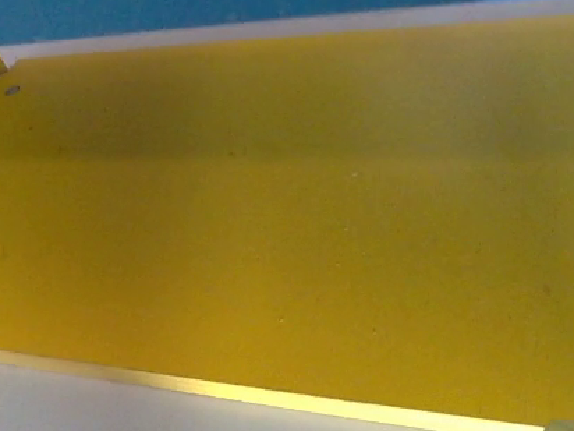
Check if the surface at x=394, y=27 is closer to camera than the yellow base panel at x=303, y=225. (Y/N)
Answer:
N
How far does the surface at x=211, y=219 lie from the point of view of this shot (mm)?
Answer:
around 219 mm
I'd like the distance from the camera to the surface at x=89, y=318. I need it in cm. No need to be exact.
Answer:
around 20 cm
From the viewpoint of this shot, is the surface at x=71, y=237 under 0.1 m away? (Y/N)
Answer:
N
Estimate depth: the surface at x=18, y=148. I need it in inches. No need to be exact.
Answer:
around 11 in
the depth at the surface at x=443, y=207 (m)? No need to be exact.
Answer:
around 0.20 m
